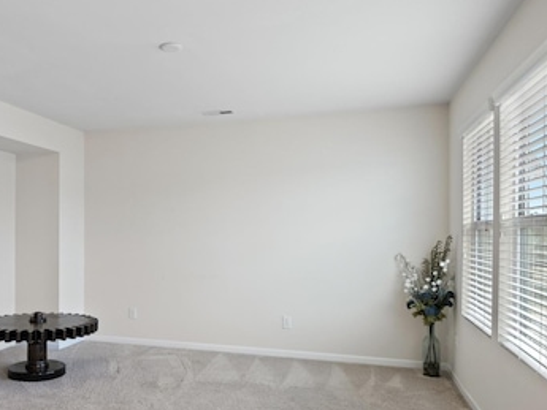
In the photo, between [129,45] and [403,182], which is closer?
[129,45]

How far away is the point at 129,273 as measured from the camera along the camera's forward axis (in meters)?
5.64

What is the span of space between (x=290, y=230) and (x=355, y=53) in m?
2.18

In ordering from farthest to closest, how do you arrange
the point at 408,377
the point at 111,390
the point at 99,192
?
the point at 99,192 → the point at 408,377 → the point at 111,390

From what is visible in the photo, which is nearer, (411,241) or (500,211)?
(500,211)

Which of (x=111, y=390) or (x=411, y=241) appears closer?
(x=111, y=390)

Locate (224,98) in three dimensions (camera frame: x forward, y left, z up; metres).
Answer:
(4.52, 0.46, 0.93)

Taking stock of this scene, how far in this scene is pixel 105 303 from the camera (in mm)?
5657

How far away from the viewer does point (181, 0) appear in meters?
2.64

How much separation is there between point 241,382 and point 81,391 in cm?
137

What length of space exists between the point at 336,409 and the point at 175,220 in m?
2.74

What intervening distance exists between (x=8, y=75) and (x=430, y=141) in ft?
12.4

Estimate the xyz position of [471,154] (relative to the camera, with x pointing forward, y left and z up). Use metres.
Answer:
(4.23, -1.46, 0.37)

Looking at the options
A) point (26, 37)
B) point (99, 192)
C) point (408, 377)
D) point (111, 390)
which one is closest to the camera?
point (26, 37)

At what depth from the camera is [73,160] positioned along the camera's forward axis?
5.54 m

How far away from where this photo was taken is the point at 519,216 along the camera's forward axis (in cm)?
301

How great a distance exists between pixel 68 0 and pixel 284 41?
1346mm

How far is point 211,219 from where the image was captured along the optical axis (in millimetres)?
5501

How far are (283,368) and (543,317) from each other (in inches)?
106

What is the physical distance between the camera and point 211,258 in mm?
5480

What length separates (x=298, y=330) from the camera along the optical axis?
5.24 m

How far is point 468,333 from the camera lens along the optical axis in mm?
4221

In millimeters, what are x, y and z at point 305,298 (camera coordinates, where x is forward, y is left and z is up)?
(5249, -295, -968)
